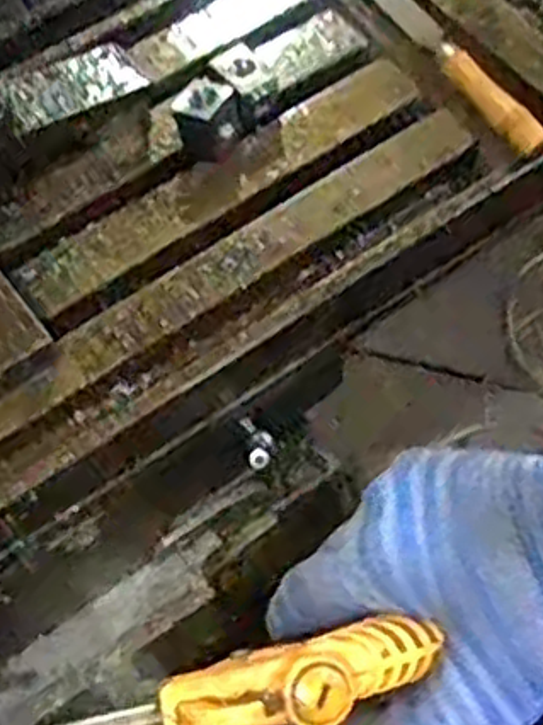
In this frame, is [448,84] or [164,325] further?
[448,84]

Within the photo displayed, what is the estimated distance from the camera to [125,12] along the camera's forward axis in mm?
616

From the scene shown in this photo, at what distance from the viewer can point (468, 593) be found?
0.284 m

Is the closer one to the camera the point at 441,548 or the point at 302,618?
the point at 441,548

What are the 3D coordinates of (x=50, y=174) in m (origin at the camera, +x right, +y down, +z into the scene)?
(-0.114, -0.097, 0.530)

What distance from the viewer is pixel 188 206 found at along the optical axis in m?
0.546

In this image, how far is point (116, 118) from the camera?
0.541 metres

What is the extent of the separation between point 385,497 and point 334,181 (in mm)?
289

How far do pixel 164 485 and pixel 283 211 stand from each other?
186 mm

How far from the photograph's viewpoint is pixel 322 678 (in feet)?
0.874

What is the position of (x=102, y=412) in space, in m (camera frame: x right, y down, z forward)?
(-0.082, 0.025, 0.498)

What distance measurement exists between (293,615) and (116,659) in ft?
0.997

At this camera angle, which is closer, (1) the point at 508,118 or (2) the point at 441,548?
(2) the point at 441,548

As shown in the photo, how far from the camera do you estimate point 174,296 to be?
0.515m

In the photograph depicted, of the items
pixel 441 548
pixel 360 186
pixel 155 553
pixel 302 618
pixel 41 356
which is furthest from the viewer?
pixel 155 553

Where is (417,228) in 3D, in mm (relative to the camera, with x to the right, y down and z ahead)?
(76, -69, 535)

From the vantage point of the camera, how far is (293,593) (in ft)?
1.063

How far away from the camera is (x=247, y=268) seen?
521mm

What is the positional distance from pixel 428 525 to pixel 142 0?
437 millimetres

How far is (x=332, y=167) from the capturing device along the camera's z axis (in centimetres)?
56.8

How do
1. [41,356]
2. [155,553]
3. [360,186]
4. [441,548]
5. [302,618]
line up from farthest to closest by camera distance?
[155,553], [360,186], [41,356], [302,618], [441,548]

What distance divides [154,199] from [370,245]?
117 millimetres

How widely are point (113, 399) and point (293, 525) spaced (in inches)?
8.39
